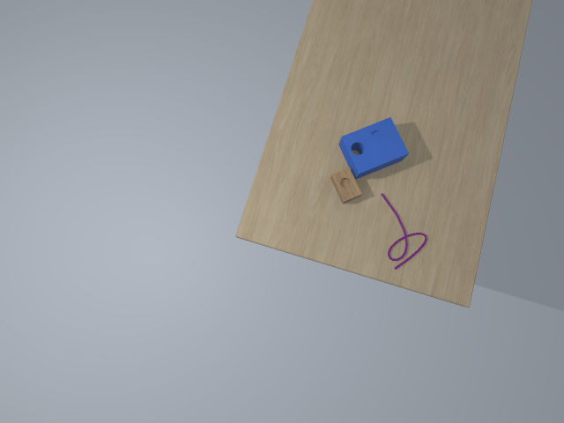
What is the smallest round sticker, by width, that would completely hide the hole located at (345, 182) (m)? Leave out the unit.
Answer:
0.02
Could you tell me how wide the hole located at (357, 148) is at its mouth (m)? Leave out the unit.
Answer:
0.03
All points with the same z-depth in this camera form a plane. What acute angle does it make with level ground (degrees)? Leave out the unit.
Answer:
10
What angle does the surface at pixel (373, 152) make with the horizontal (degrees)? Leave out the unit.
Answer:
0
